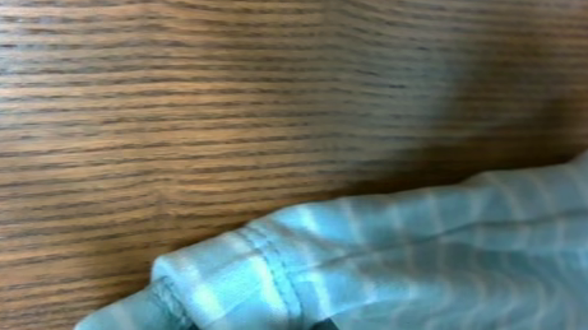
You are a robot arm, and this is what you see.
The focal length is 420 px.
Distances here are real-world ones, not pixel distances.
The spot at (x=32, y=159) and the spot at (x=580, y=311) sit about 15 centimeters from each other.
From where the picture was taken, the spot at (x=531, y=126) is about 12 centimeters away.
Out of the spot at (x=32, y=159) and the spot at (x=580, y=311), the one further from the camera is the spot at (x=580, y=311).
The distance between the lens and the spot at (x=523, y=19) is 10 centimeters.
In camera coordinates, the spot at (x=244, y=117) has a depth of 9 centimeters.
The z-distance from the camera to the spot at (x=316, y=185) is 10 centimeters.
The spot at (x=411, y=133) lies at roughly 10 centimeters from the camera.
